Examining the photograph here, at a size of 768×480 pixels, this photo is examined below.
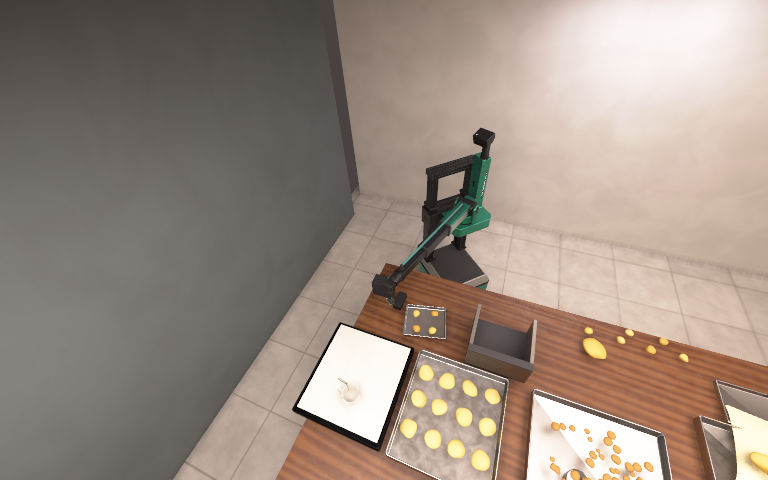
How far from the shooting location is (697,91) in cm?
230.3

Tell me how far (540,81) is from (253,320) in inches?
121.48

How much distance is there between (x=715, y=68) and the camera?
86.07 inches

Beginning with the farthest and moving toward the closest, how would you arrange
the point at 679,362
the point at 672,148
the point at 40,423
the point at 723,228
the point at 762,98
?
the point at 723,228
the point at 672,148
the point at 762,98
the point at 679,362
the point at 40,423

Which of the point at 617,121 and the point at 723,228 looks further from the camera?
the point at 723,228

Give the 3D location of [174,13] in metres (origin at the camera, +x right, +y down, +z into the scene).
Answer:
(-0.998, -1.079, 1.512)

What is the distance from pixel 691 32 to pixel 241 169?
123.31 inches

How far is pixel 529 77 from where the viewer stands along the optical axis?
264.0 centimetres

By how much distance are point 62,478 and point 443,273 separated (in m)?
2.686

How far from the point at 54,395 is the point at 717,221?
15.671ft

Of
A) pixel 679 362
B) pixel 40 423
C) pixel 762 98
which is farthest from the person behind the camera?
pixel 762 98

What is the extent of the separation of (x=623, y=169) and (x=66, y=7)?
373.2 cm

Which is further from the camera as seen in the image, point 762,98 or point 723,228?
point 723,228

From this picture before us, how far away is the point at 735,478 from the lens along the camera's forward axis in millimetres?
1401

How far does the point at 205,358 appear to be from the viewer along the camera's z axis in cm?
221.3

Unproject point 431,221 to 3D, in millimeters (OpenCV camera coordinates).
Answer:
(396, -154, 2646)

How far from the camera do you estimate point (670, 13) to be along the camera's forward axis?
208.8 cm

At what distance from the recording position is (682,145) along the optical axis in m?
2.563

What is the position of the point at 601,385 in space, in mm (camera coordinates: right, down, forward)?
(1168, 781, 1704)

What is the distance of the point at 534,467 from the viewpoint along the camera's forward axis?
1.471 m

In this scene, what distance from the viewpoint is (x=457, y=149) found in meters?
3.334

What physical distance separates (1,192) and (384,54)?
275.9cm

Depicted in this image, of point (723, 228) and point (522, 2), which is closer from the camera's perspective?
point (522, 2)
